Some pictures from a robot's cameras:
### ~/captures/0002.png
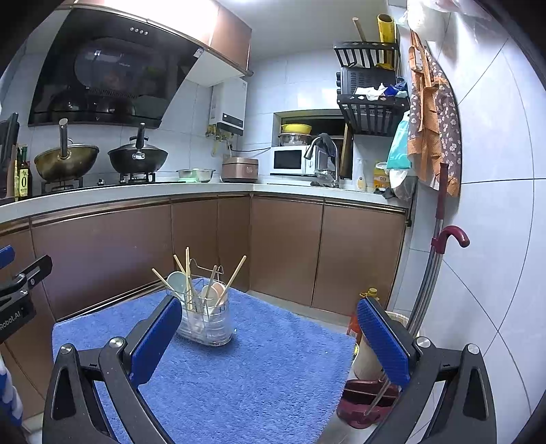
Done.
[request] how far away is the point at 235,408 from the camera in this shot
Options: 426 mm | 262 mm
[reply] 262 mm
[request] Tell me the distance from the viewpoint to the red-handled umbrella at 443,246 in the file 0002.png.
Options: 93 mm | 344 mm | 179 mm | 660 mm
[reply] 344 mm
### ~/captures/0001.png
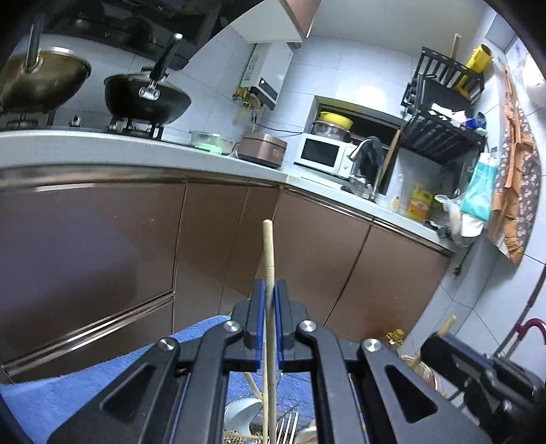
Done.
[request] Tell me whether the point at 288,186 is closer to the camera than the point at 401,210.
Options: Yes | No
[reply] Yes
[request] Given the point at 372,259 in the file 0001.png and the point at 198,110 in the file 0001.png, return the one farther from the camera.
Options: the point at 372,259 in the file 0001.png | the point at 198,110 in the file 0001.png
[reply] the point at 198,110 in the file 0001.png
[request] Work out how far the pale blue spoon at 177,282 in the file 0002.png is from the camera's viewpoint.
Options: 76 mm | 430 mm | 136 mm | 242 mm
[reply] 430 mm
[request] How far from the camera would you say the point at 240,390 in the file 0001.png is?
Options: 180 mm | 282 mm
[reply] 282 mm
